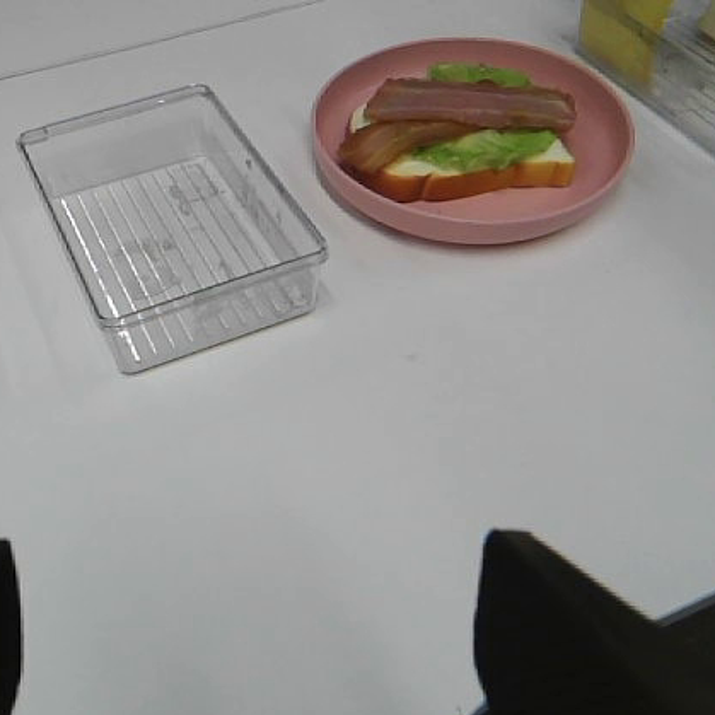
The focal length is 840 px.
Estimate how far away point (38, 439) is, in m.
0.45
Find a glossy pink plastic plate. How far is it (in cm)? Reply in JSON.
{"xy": [517, 214], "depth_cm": 54.0}
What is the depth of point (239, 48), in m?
0.69
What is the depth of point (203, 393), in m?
0.46
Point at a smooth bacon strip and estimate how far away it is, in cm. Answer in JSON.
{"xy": [476, 103], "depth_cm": 54.7}
